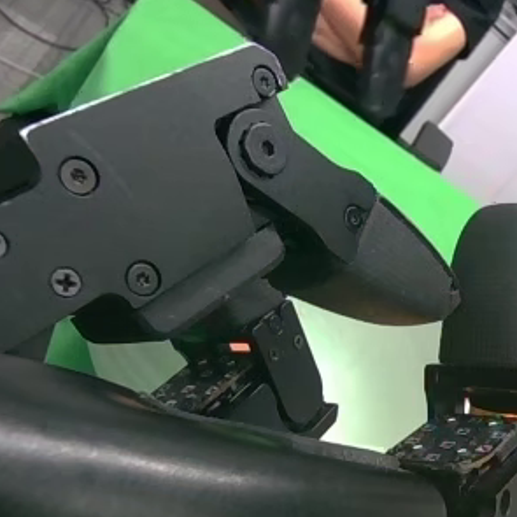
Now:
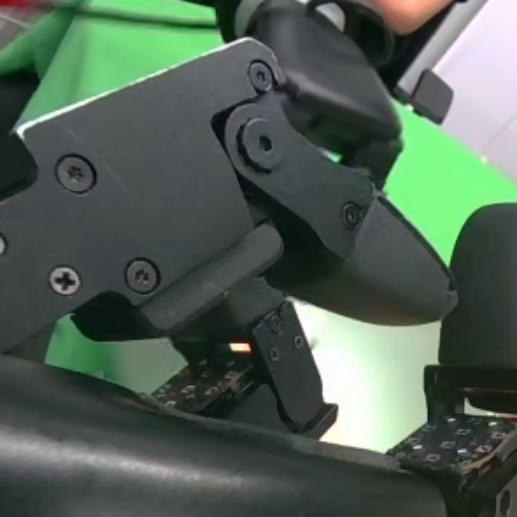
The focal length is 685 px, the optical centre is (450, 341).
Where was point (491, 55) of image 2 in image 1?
[492, 115]
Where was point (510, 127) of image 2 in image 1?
[511, 184]
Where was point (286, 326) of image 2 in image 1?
on the gripper
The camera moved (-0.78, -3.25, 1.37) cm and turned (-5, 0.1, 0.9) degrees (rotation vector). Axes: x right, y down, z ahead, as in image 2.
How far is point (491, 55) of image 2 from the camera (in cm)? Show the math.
In image 1: (492, 115)
Lens distortion: small
With the camera's turn undone = (492, 115) rotated by (5, -0.1, -0.9) degrees = (488, 46)
Disparity in y = 46 - 55 = -9 px, too small to triangulate
Depth ~ 230.1 cm
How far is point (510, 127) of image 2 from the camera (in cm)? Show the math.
In image 1: (511, 184)
Lens distortion: small
With the camera's turn undone = (511, 184) rotated by (5, -0.1, -0.9) degrees = (508, 119)
Disparity in y = 119 - 127 = -8 px, too small to triangulate
Depth ~ 249.7 cm
